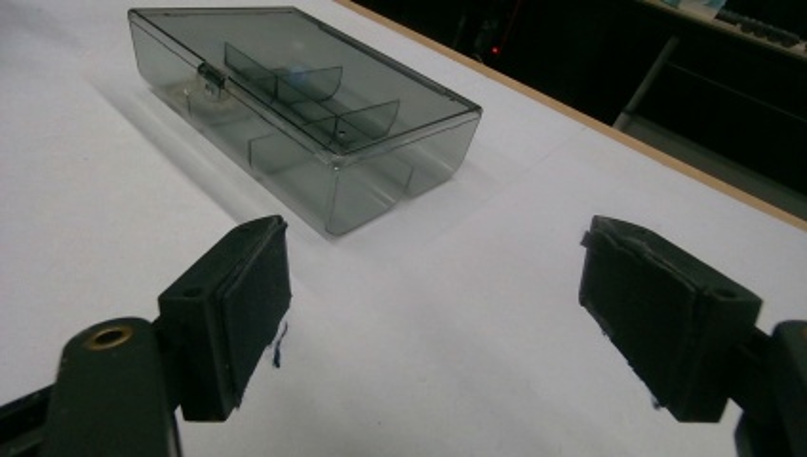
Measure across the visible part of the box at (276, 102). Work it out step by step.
Actual span ~ 19.9 cm
Opposite edges: (130, 24), (432, 186)
Span in the image = sqrt((432 - 130)**2 + (186 - 24)**2) = 343 px
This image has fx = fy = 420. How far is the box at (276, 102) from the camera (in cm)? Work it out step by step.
Distance from the camera = focal length * actual span / span in the image = 420 * 19.9 / 343 = 24.4 cm
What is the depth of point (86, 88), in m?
0.26
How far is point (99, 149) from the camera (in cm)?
21.5
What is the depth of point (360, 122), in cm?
26.6
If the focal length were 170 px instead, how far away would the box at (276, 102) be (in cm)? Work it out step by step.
Distance from the camera = focal length * actual span / span in the image = 170 * 19.9 / 343 = 9.9 cm
